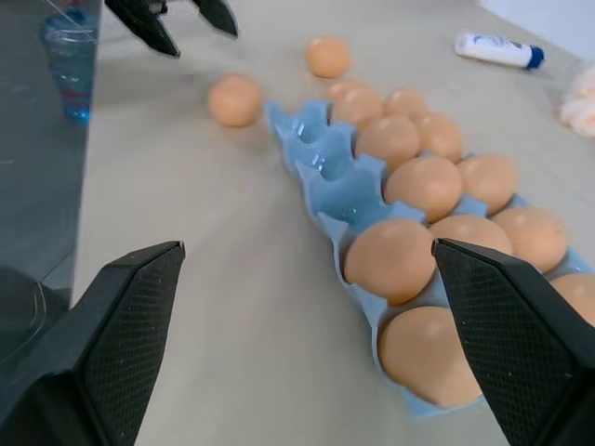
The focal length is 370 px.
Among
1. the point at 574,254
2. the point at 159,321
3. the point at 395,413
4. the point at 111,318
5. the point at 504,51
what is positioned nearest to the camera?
the point at 111,318

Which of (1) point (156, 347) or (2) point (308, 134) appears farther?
(2) point (308, 134)

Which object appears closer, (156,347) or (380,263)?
(156,347)

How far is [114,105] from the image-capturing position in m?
0.309

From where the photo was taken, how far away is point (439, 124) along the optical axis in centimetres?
27.1

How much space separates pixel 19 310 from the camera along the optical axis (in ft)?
1.240

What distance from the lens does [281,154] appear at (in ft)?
0.973

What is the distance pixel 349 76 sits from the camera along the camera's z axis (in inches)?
17.06

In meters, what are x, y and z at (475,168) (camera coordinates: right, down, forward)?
(0.121, -0.034, 0.245)

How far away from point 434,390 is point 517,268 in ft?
0.305

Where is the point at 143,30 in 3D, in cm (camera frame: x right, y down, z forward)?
(-12.5, -15.8, 30.4)

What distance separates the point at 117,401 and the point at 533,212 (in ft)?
0.756

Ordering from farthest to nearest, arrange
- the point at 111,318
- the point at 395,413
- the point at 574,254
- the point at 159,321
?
1. the point at 574,254
2. the point at 395,413
3. the point at 159,321
4. the point at 111,318

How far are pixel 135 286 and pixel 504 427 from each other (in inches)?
3.04

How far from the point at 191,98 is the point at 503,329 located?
0.325 metres

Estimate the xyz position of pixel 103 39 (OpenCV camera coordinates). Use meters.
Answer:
(-0.201, -0.190, 0.386)

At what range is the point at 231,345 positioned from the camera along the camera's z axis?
175 mm

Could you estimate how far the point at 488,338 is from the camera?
0.252 feet

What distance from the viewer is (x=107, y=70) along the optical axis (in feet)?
1.140

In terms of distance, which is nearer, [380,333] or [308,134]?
[380,333]

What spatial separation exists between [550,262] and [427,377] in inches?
4.39

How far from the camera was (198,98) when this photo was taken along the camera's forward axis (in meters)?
0.339
